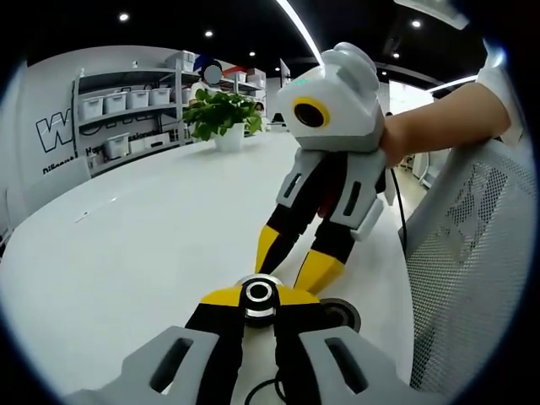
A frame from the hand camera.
Checking: how far is the point at (x=413, y=195) from my camera right now, in inches? No need to be exact.
=> approx. 93 inches
what is distance of the point at (x=386, y=260) to the camera
[inches] No need to be exact.
=> approx. 6 inches
Can you tell if the point at (x=394, y=110) is closer to the camera than the point at (x=232, y=170)? Write 1 for yes and 0 for no.
=> 0
Estimate depth: the point at (x=249, y=180). [inches] No need to be exact.
=> approx. 15 inches
Estimate the distance between the camera and the point at (x=206, y=127). [inches] No need to be exact.
=> approx. 27 inches
Kindly provide the distance between the point at (x=413, y=195) and the point at (x=197, y=348). [inches] No need to be exact.
=> approx. 139 inches
